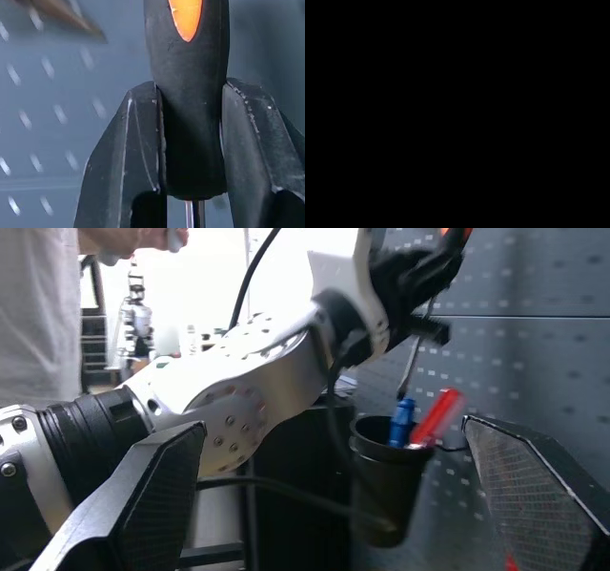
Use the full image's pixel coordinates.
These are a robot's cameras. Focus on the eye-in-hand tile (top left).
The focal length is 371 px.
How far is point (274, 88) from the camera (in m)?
0.17
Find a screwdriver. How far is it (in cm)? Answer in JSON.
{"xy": [184, 23], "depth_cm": 9.0}
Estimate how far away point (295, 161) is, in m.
0.07
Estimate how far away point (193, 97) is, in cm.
8.9
